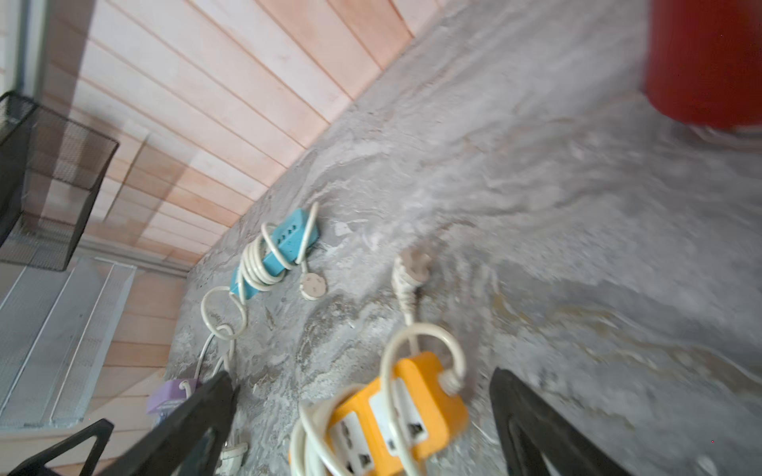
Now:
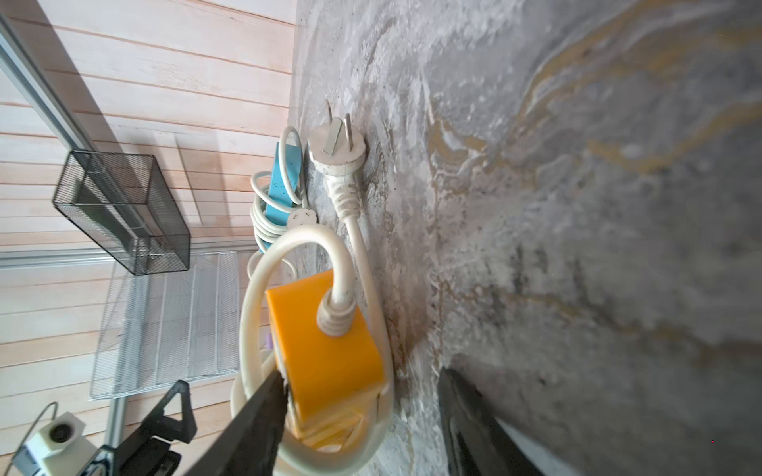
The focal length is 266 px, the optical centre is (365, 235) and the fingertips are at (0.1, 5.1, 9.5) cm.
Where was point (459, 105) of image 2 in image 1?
[516, 295]
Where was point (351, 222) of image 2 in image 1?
[410, 317]
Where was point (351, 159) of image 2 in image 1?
[421, 278]
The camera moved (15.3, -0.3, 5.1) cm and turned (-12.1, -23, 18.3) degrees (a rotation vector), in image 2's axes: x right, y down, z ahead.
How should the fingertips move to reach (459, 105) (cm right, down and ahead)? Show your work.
In image 1: (516, 295)
Lens distortion: small
Without the rotation = (516, 295) rotated by (12.1, 23, -18.3) degrees = (717, 158)
Disparity in x = 717 - 459 = 258 px
Pixels from centre = 717 - 365 = 352 px
Depth = (focal length · move right - pixels from centre · move ahead) / disparity = (266 · 15.3 - 352 · 5.1) / 258 = (4069.8 - 1795.2) / 258 = 2274.6 / 258 = 8.8 cm
Right of the camera ≈ 3.1 cm
Down from the camera ≈ -4.0 cm
Offset = (right, down, depth) - fingertips = (3.1, -4.0, 8.8) - (0.1, 5.1, 9.5) = (3.0, -9.1, -0.7) cm
Would closing now pinch that exact spot? no
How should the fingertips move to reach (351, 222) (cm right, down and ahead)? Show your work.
In image 1: (410, 317)
Lens distortion: small
Without the rotation = (410, 317) rotated by (12.1, 23, -18.3) degrees = (549, 229)
Disparity in x = 549 - 351 = 198 px
Pixels from centre = 549 - 365 = 184 px
Depth = (focal length · move right - pixels from centre · move ahead) / disparity = (266 · 15.3 - 184 · 5.1) / 198 = (4069.8 - 938.4) / 198 = 3131.4 / 198 = 15.8 cm
Right of the camera = (x - centre x) · depth / focal length = (351 - 365) · 15.8 / 266 = -0.8 cm
Down from the camera = (y - centre y) · depth / focal length = (222 - 235) · 15.8 / 266 = -0.8 cm
Offset = (right, down, depth) - fingertips = (-0.8, -0.8, 15.8) - (0.1, 5.1, 9.5) = (-0.9, -5.9, 6.3) cm
Would closing now pinch that exact spot? no
